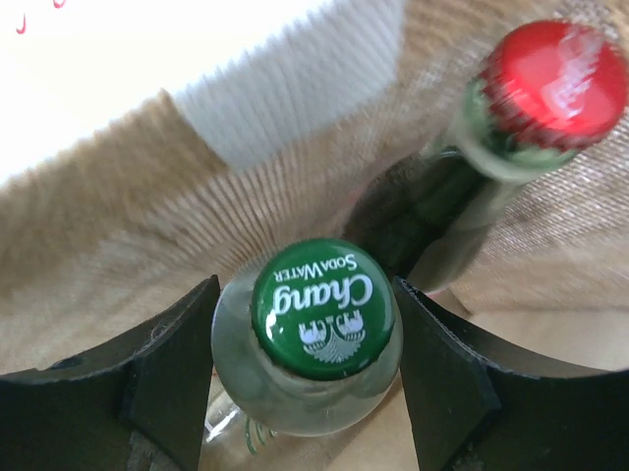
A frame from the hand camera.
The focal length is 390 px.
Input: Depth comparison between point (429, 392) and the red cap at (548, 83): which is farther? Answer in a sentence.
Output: Point (429, 392) is deeper.
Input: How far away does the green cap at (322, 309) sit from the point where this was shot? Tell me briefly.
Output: 97 millimetres.
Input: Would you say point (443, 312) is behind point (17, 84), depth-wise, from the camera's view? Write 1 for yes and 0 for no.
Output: 0
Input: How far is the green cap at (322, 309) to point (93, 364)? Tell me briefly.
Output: approx 51 millimetres
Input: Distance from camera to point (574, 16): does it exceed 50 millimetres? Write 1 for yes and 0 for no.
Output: 1
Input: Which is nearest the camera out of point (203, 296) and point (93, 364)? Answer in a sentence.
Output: Point (93, 364) is in front.
